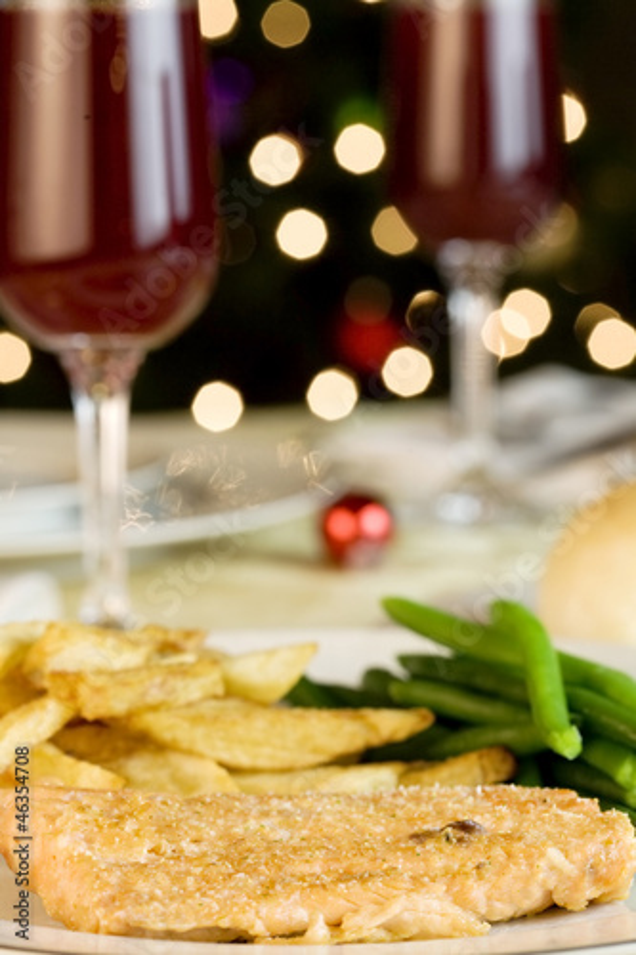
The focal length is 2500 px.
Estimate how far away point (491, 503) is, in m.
0.963
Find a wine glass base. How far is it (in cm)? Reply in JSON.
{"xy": [480, 505], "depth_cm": 95.8}
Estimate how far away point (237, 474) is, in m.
0.910
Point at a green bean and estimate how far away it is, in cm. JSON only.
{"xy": [541, 677], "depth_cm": 60.5}
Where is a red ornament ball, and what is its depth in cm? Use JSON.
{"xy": [358, 530], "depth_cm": 85.6}
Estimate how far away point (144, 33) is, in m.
0.708
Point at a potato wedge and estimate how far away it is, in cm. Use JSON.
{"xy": [275, 732], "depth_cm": 59.4}
